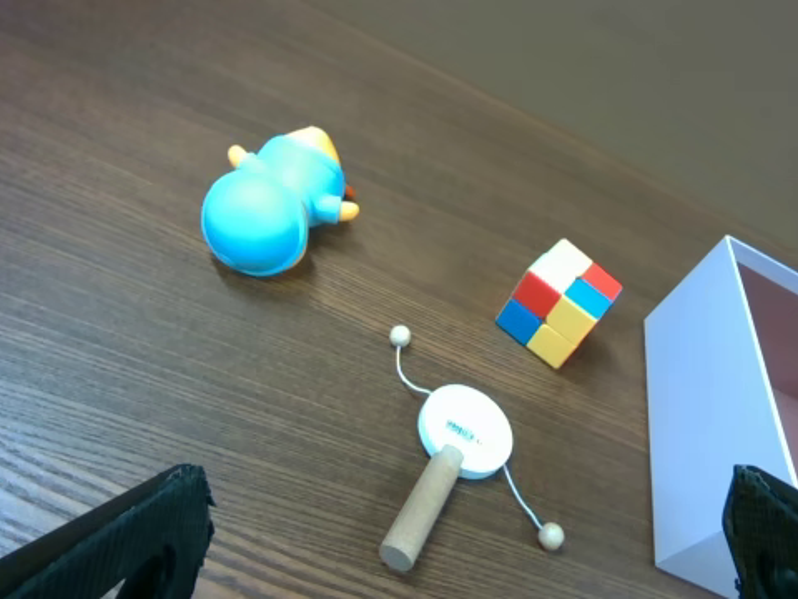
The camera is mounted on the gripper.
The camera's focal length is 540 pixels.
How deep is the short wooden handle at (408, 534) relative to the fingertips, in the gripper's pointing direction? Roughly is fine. Estimated 3 inches.
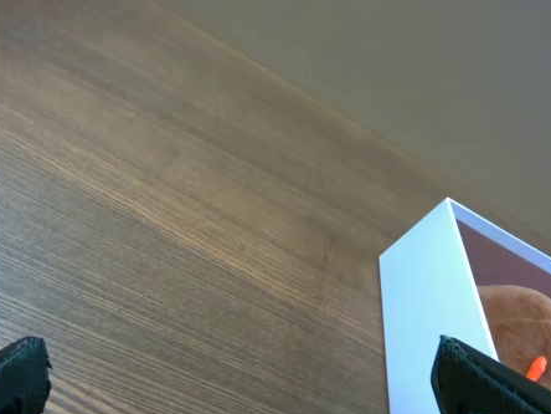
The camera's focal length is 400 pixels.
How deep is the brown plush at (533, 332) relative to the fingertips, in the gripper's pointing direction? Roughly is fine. Estimated 6 inches.
